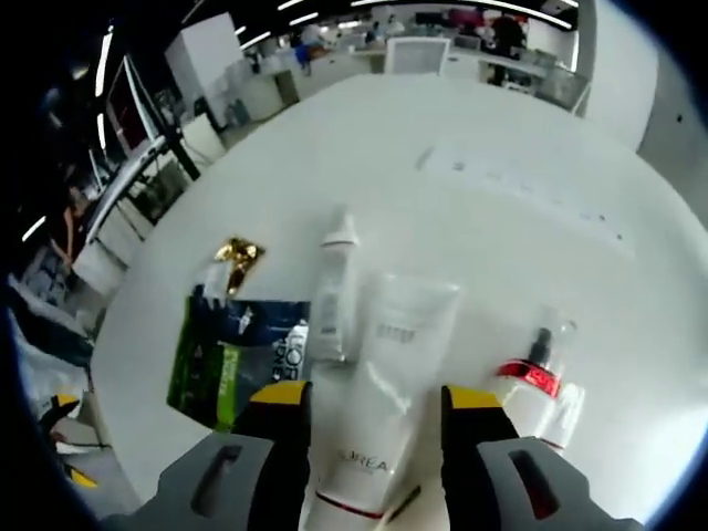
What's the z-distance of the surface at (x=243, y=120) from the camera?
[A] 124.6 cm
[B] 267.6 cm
B
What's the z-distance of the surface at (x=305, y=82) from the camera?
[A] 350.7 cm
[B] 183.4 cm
B
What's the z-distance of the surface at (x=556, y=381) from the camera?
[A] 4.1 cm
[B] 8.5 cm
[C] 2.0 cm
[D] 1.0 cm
B
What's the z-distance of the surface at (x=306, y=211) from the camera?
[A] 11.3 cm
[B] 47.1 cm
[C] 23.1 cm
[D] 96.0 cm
C
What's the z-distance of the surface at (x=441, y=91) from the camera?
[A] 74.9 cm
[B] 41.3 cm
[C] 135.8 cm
B
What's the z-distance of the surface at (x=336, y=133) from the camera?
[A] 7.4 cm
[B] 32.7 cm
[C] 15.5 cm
B
